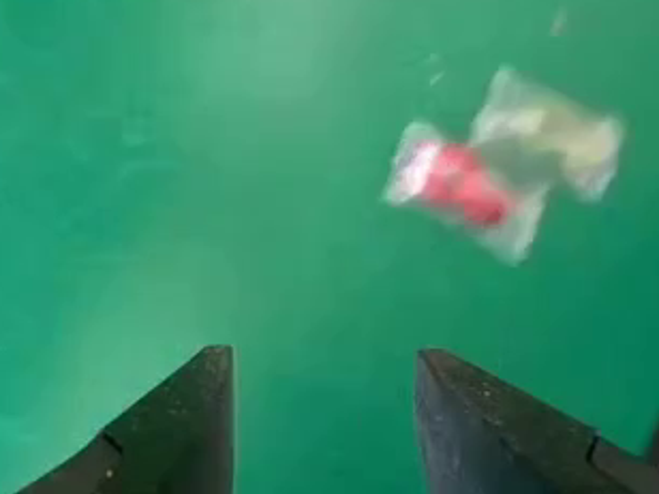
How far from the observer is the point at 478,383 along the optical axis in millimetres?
93

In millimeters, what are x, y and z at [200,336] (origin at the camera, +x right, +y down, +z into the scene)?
(-60, 41, 315)

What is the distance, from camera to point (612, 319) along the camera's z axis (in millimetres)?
368

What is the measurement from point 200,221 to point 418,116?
108 millimetres

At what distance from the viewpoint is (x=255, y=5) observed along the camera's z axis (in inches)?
11.36

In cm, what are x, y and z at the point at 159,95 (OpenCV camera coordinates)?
(-7.2, -6.4, 28.6)

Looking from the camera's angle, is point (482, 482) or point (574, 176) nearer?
point (482, 482)

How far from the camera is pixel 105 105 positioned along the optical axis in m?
0.28

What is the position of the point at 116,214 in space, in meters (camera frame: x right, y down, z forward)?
(-0.092, -0.014, 0.293)

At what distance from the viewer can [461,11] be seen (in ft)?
1.02

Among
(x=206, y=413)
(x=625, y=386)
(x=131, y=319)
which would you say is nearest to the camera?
(x=206, y=413)

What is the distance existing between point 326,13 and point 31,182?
0.472ft

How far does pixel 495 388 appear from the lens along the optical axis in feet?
0.30

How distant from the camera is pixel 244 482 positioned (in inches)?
13.26

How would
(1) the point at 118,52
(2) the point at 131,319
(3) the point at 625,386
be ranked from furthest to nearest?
(3) the point at 625,386, (2) the point at 131,319, (1) the point at 118,52

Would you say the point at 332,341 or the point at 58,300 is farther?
the point at 332,341

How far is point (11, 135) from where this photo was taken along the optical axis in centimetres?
27.4

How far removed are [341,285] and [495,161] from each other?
91mm

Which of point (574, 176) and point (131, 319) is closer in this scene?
point (131, 319)

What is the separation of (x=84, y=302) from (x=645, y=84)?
28.0cm

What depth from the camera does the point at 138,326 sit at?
30.6 cm

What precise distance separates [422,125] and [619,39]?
0.334 ft

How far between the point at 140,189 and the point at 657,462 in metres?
0.32
